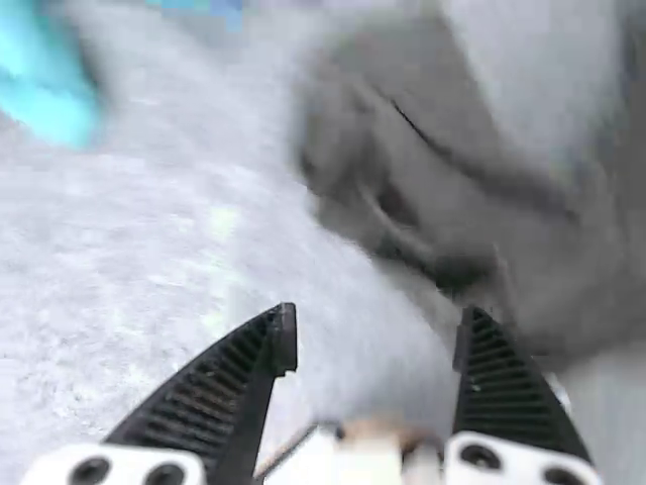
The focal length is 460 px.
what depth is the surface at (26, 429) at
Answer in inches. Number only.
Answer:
9.7
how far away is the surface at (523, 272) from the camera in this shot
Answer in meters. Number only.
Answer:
0.221
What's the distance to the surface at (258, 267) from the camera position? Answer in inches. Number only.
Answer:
8.6
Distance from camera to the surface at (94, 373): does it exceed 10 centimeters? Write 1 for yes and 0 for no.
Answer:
1
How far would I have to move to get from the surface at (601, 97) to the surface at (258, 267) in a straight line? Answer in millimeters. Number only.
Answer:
167
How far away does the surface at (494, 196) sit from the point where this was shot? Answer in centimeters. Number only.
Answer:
21.3
